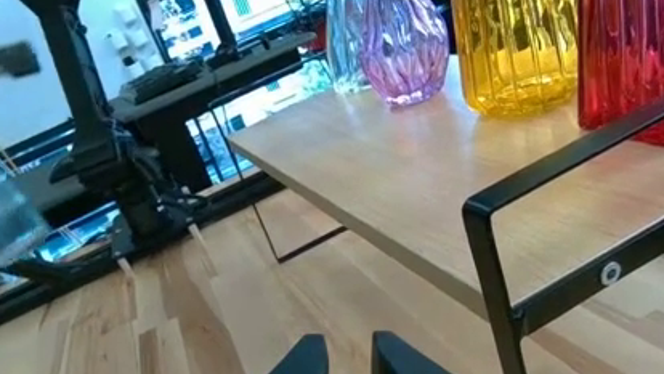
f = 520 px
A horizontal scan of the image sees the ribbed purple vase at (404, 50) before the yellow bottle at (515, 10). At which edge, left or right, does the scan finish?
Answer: right
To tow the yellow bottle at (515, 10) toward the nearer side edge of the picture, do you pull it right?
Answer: yes
